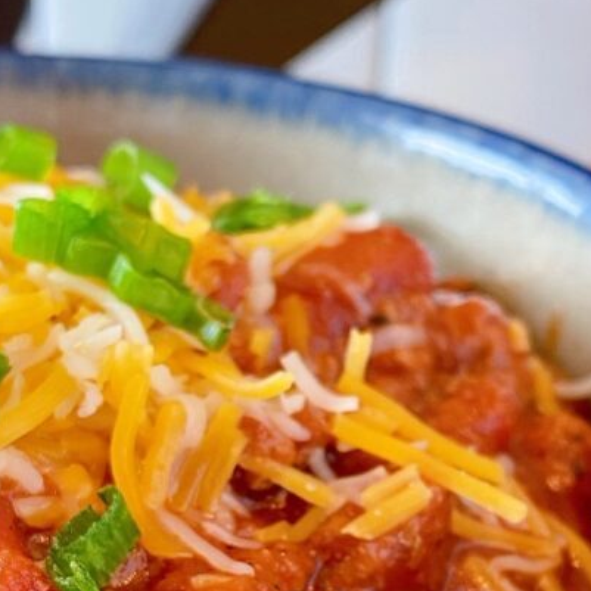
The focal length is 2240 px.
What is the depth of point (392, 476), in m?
0.143
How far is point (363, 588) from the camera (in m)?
0.142
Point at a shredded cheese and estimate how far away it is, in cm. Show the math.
Pixel: (431, 469)
Edge pixels: (333, 420), (526, 515)
Size in pixels = √((526 - 333)² + (515 - 420)²) = 215 px
Physical size ≈ 1.4 cm
Depth = focal length × physical size / size in pixels = 2240 × 1.4 / 215 = 14.6 cm
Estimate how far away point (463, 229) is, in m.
0.180
